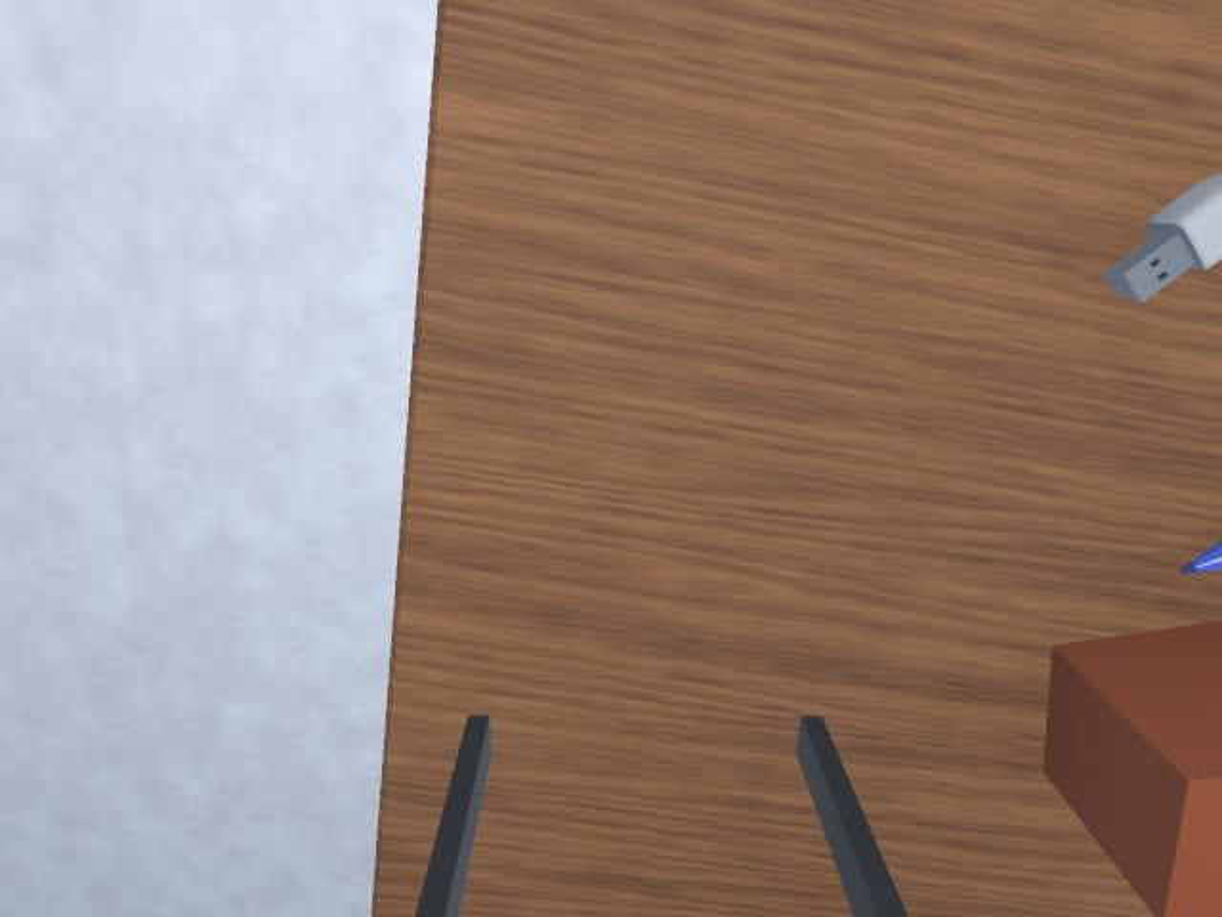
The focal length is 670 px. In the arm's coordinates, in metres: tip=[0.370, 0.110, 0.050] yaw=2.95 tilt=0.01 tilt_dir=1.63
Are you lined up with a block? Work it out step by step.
Block: at (1144, 757)
Spot straight below the gripper: (635, 618)
Error right in the image ≈ 0.113 m
Error up in the image ≈ -0.013 m
Image right, in the arm's axes = (cos(yaw), sin(yaw)) = (cos(2.95), sin(2.95)) = (-0.982, 0.190)
Image up, in the arm's axes = (-sin(yaw), cos(yaw)) = (-0.190, -0.982)
Move = error right × image right + error up × image up = 0.113 × (-0.982, 0.190) + (-0.013) × (-0.190, -0.982) = (-0.108, 0.034) m
Goal = tip + move = (0.370, 0.110) + (-0.108, 0.034) = (0.262, 0.144) m
Distance to move = √((-0.108)² + 0.034²) = 0.113 m
Lined up (within 0.02 m)? 0.113 ≥ 0.02, so no
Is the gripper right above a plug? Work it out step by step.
Plug: at (1173, 243)
Spot straight below the gripper: (635, 618)
Error right in the image ≈ 0.106 m
Error up in the image ≈ 0.096 m
Image right, in the arm's axes = (cos(yaw), sin(yaw)) = (cos(2.95), sin(2.95)) = (-0.982, 0.190)
Image up, in the arm's axes = (-sin(yaw), cos(yaw)) = (-0.190, -0.982)
Move = error right × image right + error up × image up = 0.106 × (-0.982, 0.190) + 0.096 × (-0.190, -0.982) = (-0.122, -0.074) m
Goal = tip + move = (0.370, 0.110) + (-0.122, -0.074) = (0.248, 0.036) m
Distance to move = √((-0.122)² + (-0.074)²) = 0.143 m
Lined up (within 0.02 m)? 0.143 ≥ 0.02, so no
